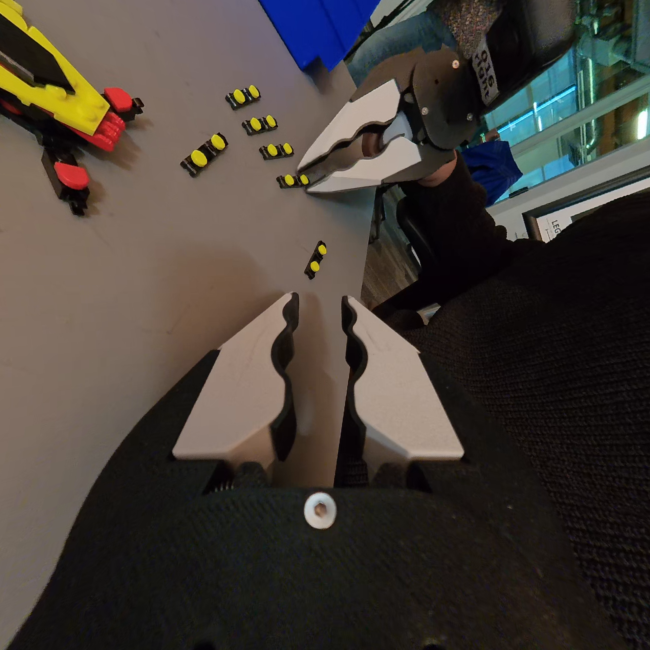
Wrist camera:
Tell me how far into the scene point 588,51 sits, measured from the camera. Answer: Depth: 364.8 centimeters.
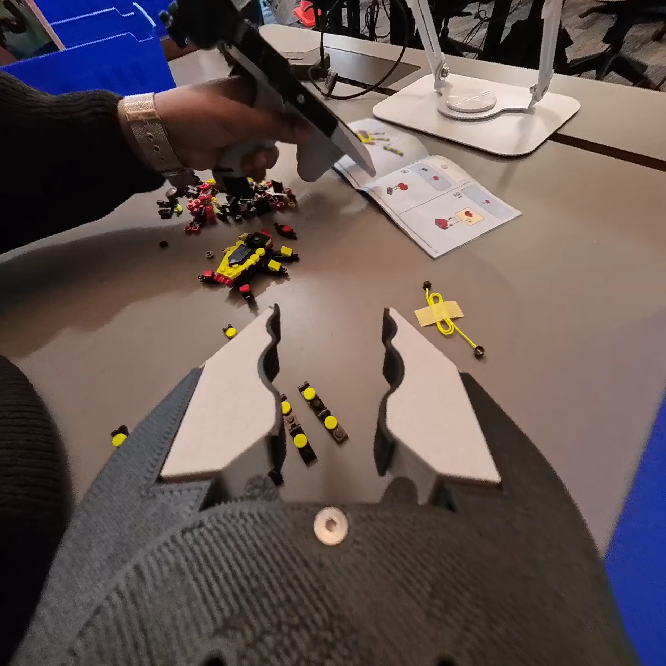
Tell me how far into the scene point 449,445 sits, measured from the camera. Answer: Depth: 6.8 centimeters.
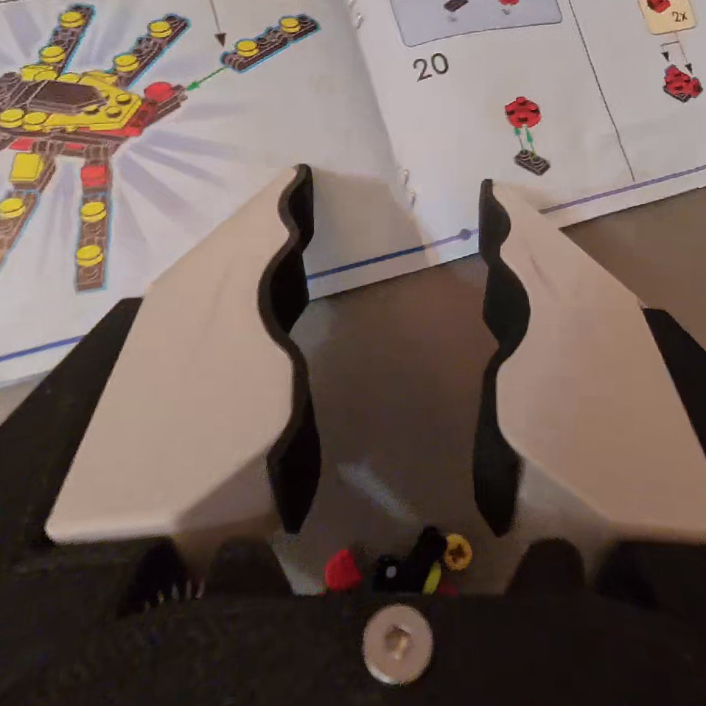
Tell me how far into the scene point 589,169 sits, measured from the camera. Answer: Depth: 16.7 centimeters.
